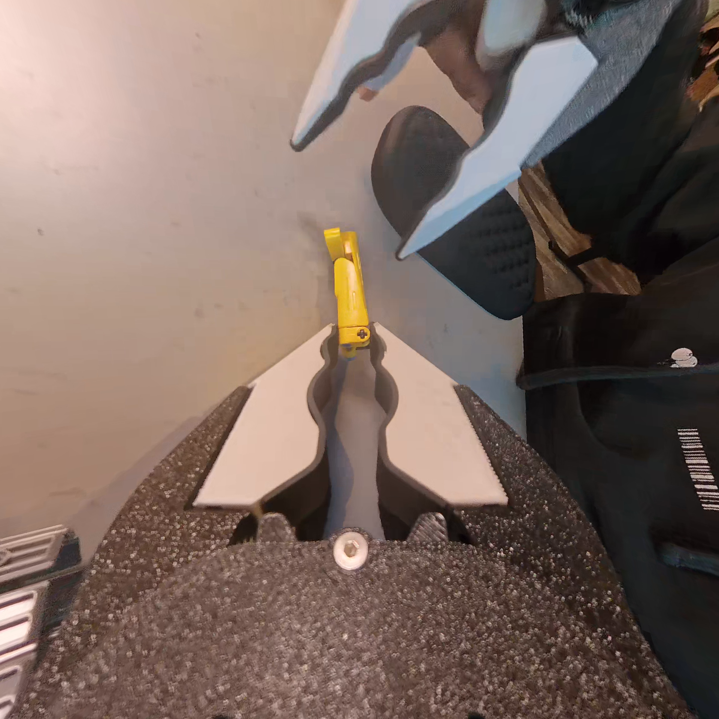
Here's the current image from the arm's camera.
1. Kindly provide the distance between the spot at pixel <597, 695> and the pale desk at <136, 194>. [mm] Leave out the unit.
185
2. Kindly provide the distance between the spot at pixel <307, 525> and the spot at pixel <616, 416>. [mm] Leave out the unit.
215
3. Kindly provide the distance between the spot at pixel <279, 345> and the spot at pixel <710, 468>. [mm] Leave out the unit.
249
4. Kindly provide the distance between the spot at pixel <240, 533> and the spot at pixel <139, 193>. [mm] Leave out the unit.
139
